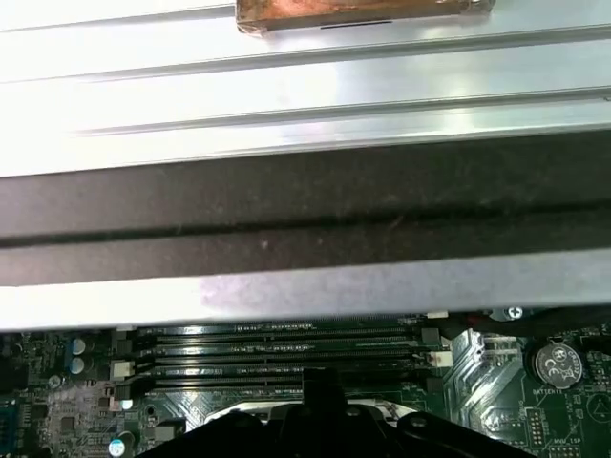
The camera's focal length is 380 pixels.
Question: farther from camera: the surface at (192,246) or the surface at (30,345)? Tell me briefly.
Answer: The surface at (30,345), I'd say.

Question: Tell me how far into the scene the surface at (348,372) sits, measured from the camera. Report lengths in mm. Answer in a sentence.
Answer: I'd say 178 mm.

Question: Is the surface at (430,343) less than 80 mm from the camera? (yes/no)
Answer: no

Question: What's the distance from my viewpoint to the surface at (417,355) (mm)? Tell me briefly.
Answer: Maybe 172 mm.

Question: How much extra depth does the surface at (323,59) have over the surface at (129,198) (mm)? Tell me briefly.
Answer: Around 192 mm, I think.

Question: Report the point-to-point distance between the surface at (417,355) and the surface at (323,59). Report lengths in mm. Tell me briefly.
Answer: ~181 mm

